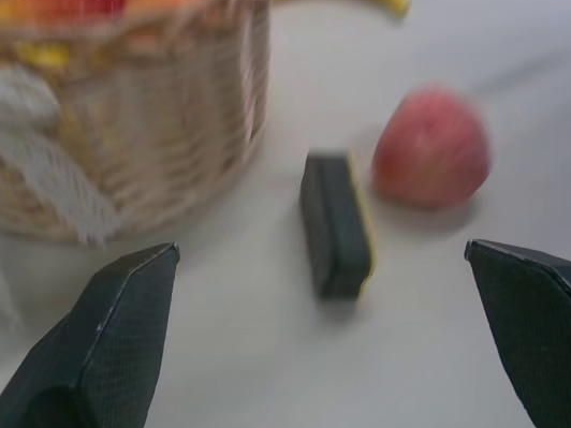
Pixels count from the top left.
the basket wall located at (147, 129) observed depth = 0.165 meters
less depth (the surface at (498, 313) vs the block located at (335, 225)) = The surface at (498, 313)
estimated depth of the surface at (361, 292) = 0.191 meters
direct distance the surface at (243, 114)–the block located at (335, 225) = 0.065 meters
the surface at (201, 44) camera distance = 0.151 meters
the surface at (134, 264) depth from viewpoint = 0.078 meters
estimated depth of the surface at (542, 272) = 0.076 meters
